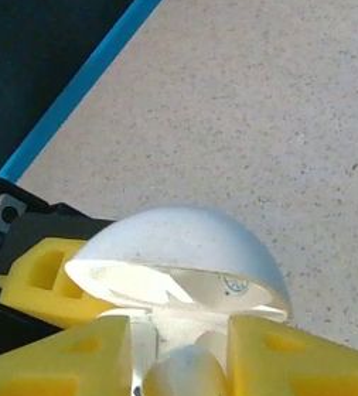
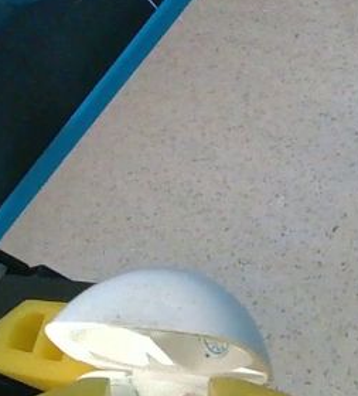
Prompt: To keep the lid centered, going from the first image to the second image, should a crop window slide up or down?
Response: Down

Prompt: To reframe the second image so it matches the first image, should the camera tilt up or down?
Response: Down

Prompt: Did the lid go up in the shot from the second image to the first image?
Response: Yes

